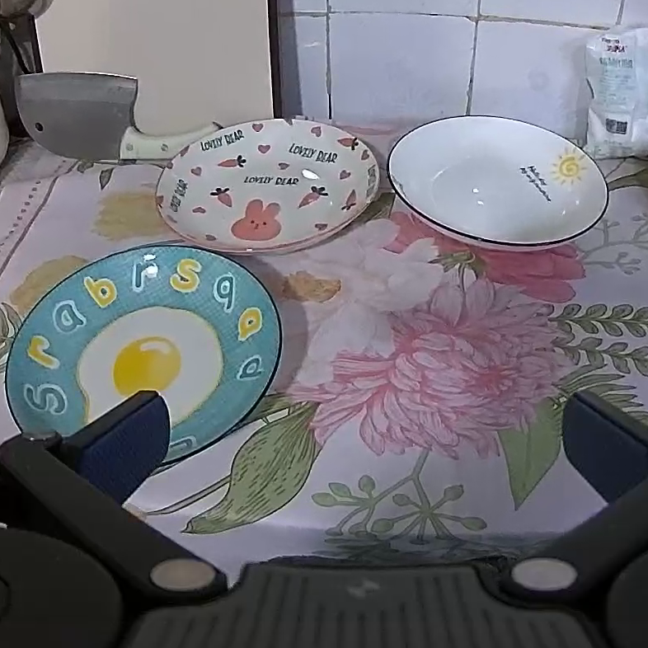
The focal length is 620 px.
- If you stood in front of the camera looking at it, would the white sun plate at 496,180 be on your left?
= yes
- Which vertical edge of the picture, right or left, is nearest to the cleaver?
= left
